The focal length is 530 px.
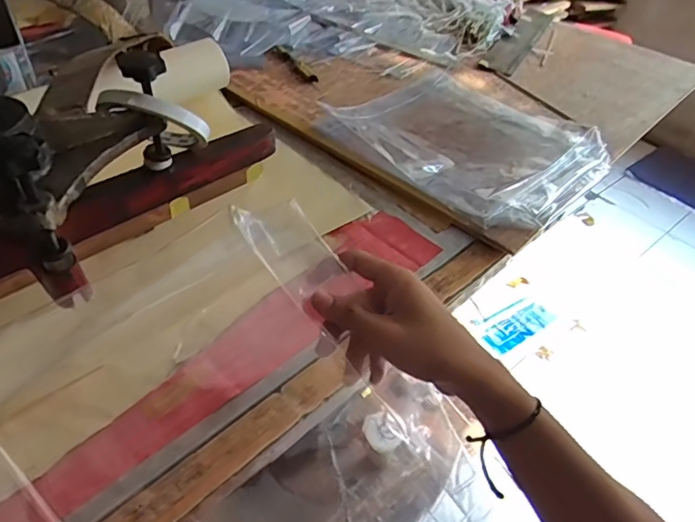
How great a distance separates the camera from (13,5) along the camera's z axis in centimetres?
88.5

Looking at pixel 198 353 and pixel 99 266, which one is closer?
pixel 198 353

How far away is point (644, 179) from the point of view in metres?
2.017

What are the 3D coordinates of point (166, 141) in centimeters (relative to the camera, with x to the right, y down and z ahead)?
(-17.3, -11.4, 50.8)

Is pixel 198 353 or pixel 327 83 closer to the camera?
pixel 198 353

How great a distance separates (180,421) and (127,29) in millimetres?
624

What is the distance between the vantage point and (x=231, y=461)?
1.304 feet

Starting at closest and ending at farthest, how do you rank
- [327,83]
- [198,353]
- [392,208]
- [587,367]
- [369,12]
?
[198,353] < [392,208] < [327,83] < [369,12] < [587,367]

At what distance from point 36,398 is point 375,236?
1.122 feet

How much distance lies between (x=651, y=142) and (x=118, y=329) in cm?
214.3

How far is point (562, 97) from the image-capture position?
0.848 meters

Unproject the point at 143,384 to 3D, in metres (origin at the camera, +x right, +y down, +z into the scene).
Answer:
(-0.165, 0.100, 0.430)

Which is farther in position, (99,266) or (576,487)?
(99,266)

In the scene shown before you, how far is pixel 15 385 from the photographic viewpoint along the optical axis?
412mm

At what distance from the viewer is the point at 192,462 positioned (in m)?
0.391

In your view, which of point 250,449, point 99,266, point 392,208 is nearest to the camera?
point 250,449

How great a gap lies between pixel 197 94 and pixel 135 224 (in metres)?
0.286

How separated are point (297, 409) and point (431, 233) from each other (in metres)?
0.254

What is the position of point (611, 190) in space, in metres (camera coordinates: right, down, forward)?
(1.018, -0.272, 2.048)

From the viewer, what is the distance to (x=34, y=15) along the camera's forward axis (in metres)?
0.899

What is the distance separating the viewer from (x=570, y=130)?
71.4 centimetres

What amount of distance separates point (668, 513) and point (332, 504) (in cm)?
139.1

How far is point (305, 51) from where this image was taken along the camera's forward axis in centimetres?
87.4
